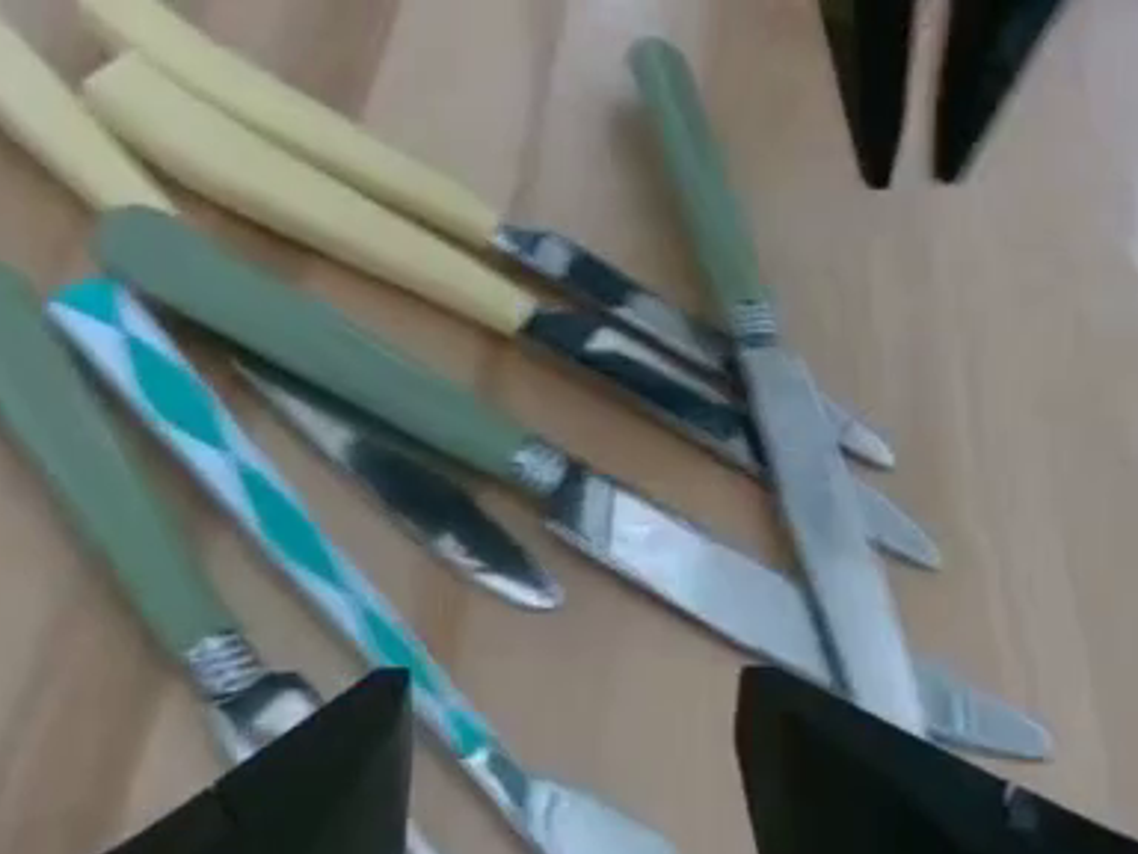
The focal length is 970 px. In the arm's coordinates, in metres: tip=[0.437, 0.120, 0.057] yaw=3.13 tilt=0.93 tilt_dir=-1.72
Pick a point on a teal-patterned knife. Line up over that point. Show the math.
Teal-patterned knife: at (285, 541)
Spot straight below the gripper: (480, 838)
Offset right in the image ~ -0.038 m
Offset up in the image ~ 0.049 m
Image right, in the arm's axes = (cos(yaw), sin(yaw)) = (cos(3.13), sin(3.13)) = (-1.000, 0.012)
Image up, in the arm's axes = (-sin(yaw), cos(yaw)) = (-0.012, -1.000)
Move = offset right * image right + offset up * image up = -0.038 * (-1.000, 0.012) + 0.049 * (-0.012, -1.000) = (0.037, -0.049) m
New position = tip + move = (0.437, 0.120) + (0.037, -0.049) = (0.474, 0.071) m
Distance to move = sqrt(0.037**2 + (-0.049)**2) = 0.061 m
Lined up before the move (within 0.02 m)? 0.061 >= 0.02, so no
